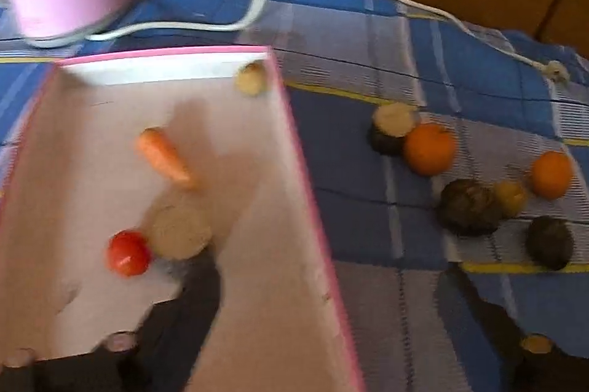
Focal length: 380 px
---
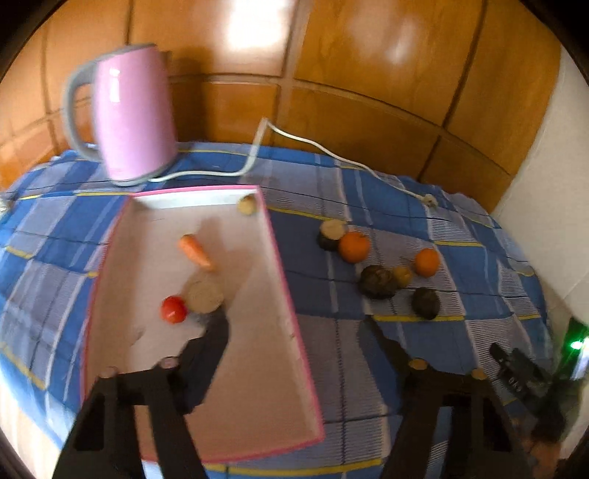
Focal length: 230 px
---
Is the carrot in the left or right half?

left

